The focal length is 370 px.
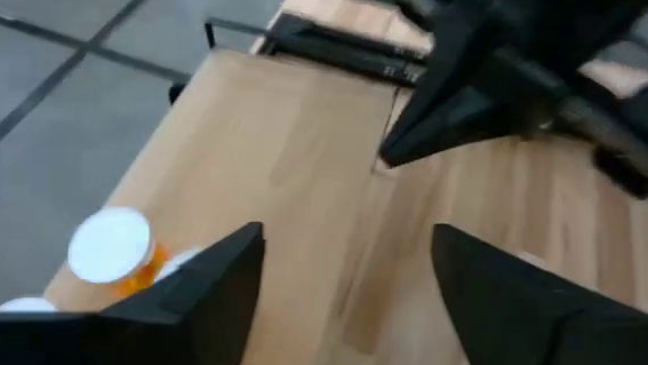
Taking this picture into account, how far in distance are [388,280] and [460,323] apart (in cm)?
34.5

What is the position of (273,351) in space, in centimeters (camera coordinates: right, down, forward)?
(-3.3, 11.2, 24.5)

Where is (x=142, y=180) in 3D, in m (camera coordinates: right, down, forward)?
(-0.151, -0.002, 0.304)

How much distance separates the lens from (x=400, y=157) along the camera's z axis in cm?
21.2

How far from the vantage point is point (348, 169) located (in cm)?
31.8

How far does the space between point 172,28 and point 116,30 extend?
292mm

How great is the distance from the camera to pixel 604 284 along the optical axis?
429mm

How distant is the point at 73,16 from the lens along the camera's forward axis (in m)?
1.96

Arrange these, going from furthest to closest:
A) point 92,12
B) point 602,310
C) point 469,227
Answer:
1. point 92,12
2. point 469,227
3. point 602,310

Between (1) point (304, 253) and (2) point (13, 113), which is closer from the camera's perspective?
(1) point (304, 253)

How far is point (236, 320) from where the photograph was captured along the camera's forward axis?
0.08 m

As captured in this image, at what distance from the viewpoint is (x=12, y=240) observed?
1314 mm

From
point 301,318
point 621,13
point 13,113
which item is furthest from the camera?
point 13,113

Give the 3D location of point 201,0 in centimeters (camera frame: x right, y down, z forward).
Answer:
(-70.0, -103.9, 208.1)

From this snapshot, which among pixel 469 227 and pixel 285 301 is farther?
pixel 469 227

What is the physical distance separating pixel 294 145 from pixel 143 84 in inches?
66.45

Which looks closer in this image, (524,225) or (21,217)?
(524,225)

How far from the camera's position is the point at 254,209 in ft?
0.97

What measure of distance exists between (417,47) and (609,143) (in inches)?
18.03

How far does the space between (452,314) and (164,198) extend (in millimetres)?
261

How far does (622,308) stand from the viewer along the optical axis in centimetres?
6.2

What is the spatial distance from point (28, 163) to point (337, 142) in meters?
1.68

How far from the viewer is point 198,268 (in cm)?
7.4
